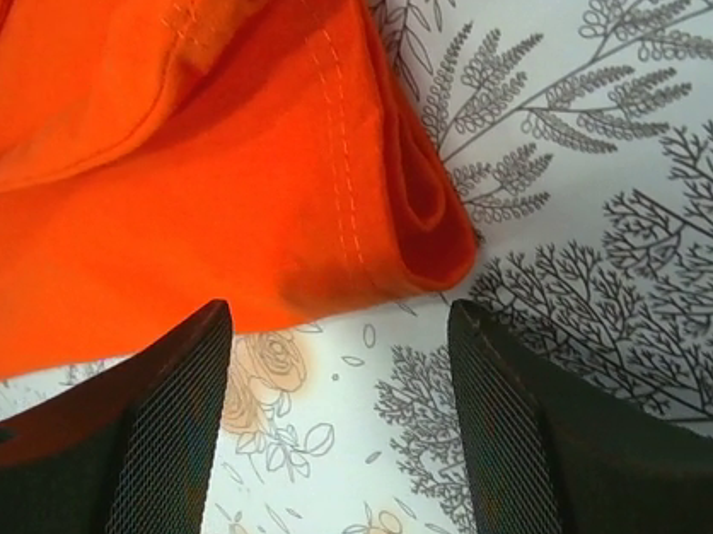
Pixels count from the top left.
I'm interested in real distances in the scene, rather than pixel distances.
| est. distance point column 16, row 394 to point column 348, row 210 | 36.5 cm |
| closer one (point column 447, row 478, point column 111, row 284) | point column 447, row 478 |
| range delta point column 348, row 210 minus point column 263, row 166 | -2.5 cm |
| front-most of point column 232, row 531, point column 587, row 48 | point column 587, row 48 |
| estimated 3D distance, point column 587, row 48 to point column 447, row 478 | 11.5 cm |
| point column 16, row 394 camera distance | 41.9 cm |
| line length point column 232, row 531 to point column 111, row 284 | 11.6 cm |
